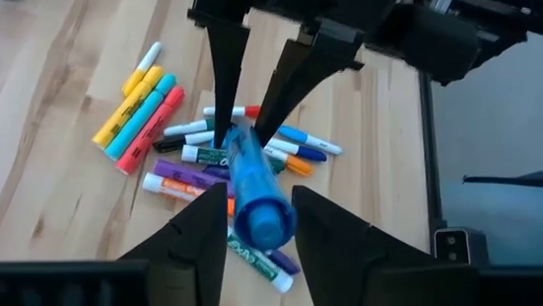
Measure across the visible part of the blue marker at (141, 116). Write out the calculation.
Real size ≈ 12.3 cm
Endpoints: (109, 157), (174, 75)
Apparent size = √((174 - 109)² + (157 - 75)²) = 105 px
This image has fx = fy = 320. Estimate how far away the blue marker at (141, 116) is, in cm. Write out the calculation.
Depth = focal length × real size / apparent size = 320 × 12.3 / 105 = 37.5 cm
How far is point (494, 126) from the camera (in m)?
1.587
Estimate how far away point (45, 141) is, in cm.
34.7
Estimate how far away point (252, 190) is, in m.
0.095
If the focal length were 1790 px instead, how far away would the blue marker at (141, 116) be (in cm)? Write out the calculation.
Depth = focal length × real size / apparent size = 1790 × 12.3 / 105 = 209.7 cm
